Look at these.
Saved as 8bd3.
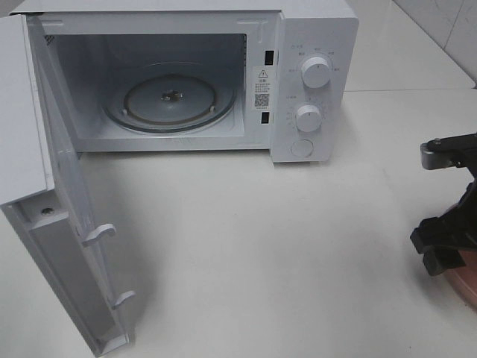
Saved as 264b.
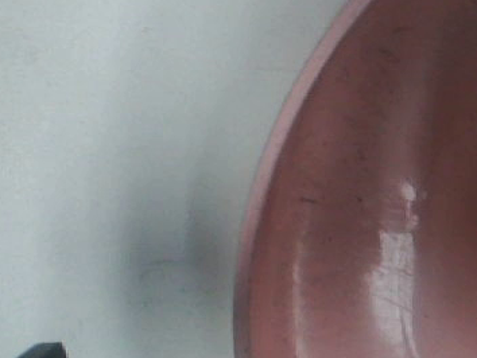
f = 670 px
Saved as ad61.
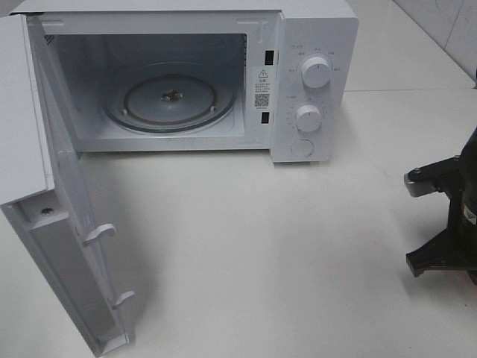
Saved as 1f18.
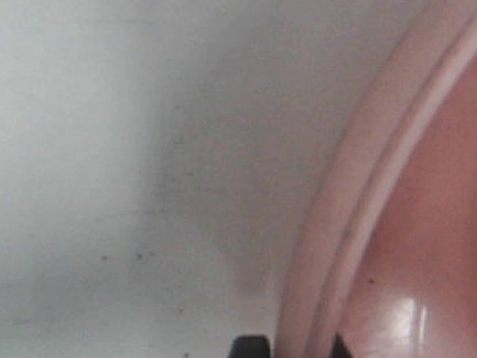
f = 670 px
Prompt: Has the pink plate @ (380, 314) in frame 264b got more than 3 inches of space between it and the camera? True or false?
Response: True.

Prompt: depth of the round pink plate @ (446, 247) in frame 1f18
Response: I'd say 5.1 inches.

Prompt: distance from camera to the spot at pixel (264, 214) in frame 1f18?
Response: Around 5.4 inches.

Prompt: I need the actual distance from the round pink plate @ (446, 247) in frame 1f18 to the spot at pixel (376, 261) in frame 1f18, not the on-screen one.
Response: 0.7 inches

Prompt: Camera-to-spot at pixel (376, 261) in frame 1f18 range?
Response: Close to 4.8 inches.

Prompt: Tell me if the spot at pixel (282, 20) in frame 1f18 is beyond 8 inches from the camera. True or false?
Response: False.

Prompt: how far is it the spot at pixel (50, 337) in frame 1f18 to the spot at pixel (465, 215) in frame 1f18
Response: Looks like 3.3 inches.

